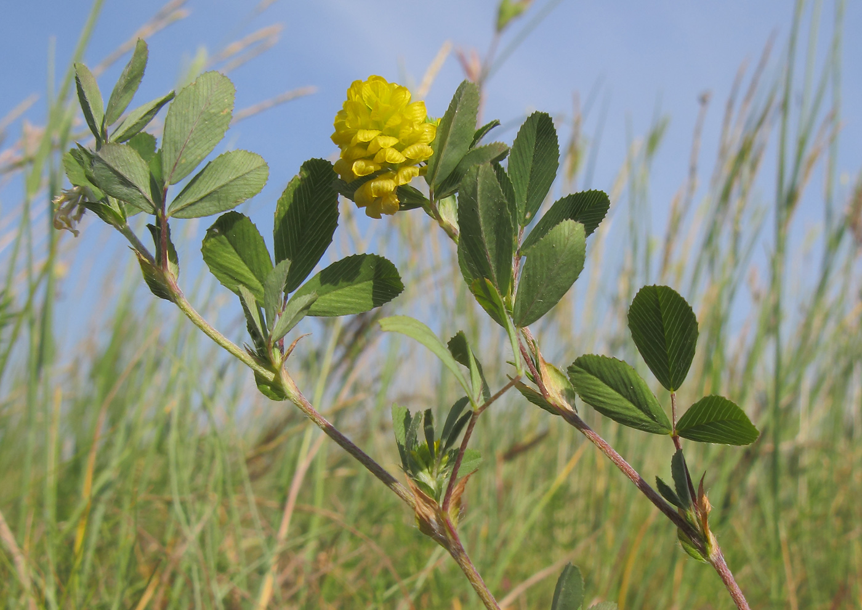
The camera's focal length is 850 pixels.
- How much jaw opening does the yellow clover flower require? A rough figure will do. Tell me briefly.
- Approximately 1 cm.
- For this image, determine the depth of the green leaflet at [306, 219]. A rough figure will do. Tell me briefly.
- Roughly 8 cm from the viewpoint.
